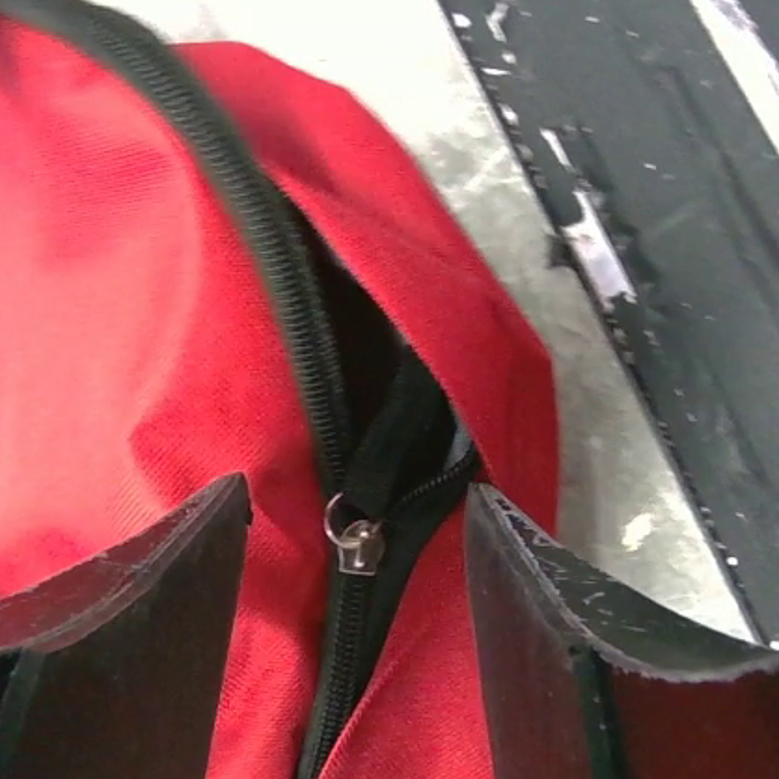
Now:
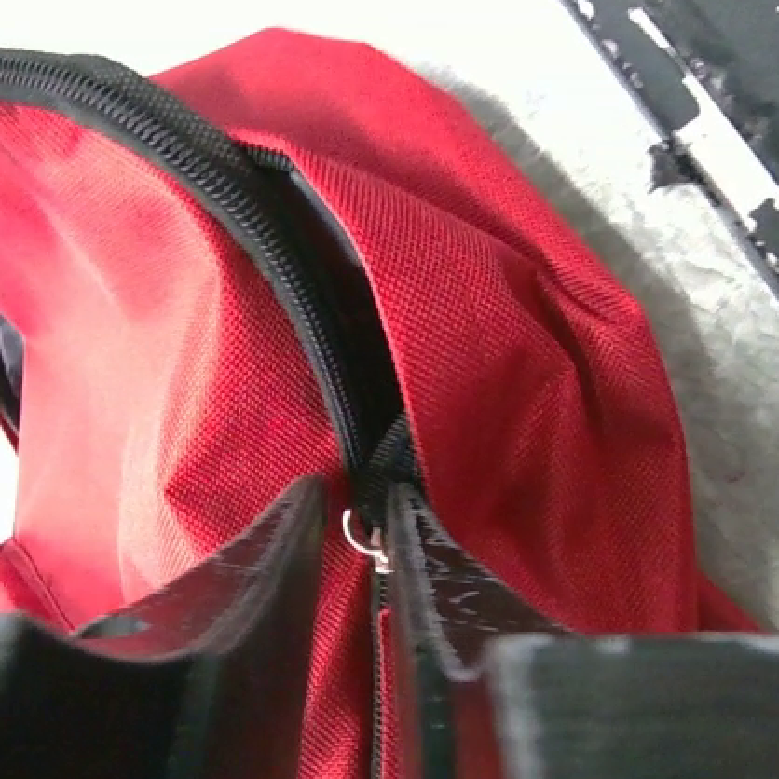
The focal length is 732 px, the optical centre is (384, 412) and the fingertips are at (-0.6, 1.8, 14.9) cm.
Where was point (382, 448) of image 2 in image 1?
[364, 445]
